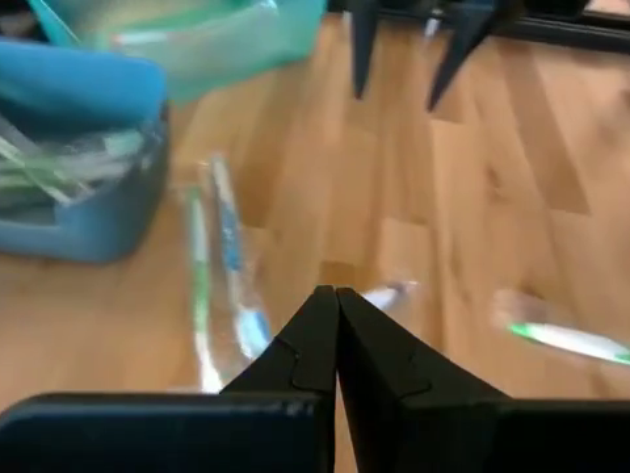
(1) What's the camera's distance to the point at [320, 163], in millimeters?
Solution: ~372 mm.
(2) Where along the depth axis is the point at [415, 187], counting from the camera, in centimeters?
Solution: ~36.6 cm.
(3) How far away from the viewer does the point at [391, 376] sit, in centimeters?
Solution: ~6.4 cm.
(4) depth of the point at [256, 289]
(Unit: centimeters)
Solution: ~28.7 cm.
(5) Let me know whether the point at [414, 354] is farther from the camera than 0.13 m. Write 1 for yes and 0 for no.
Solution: 0
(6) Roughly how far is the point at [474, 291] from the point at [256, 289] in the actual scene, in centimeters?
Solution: ~15.4 cm.
